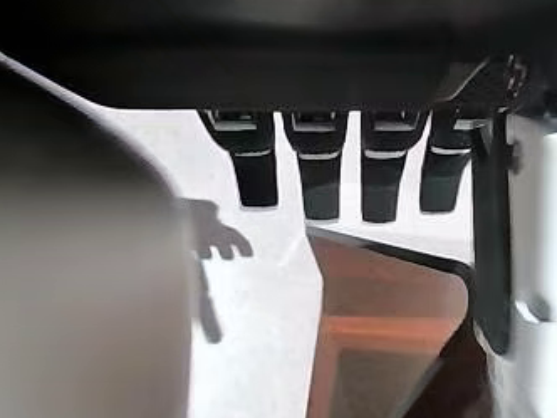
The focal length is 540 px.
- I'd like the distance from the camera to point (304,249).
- 0.650 meters.
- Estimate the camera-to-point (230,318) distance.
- 0.626 meters.
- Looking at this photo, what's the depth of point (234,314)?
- 0.628 meters.
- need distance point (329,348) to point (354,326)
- 0.040 meters.
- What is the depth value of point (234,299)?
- 0.631 meters.
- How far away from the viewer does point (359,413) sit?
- 0.622 meters.
